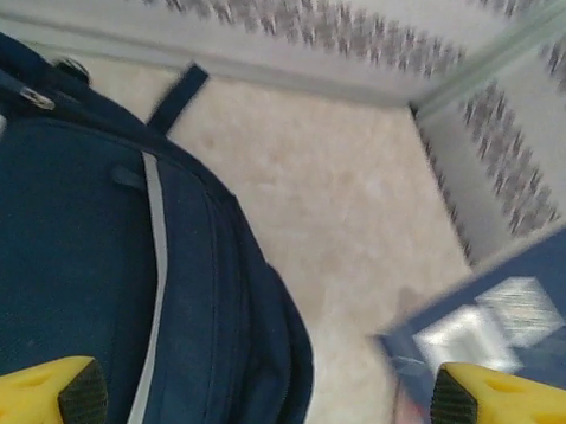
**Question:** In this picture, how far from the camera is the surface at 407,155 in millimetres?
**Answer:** 674 millimeters

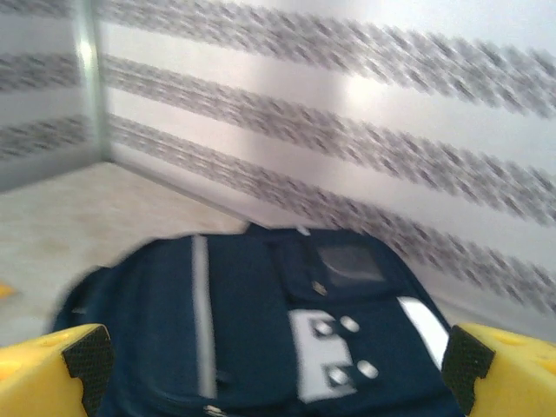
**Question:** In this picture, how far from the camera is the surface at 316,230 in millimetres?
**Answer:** 575 millimeters

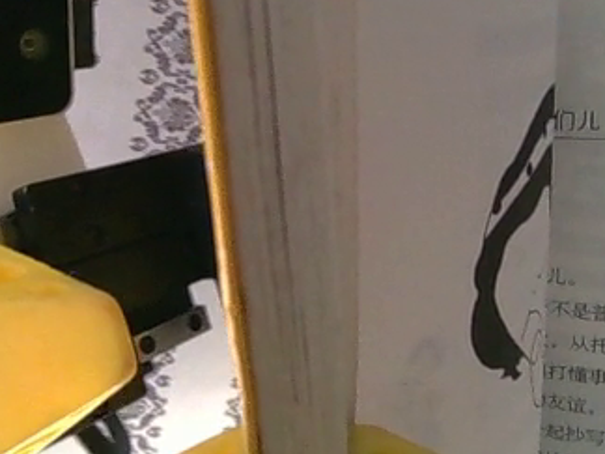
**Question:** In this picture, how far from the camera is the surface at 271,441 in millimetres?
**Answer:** 60 millimeters

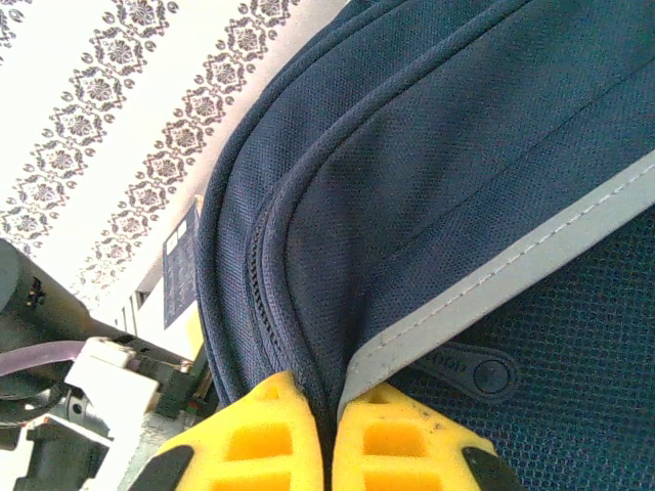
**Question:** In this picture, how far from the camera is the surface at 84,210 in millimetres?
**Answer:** 637 millimeters

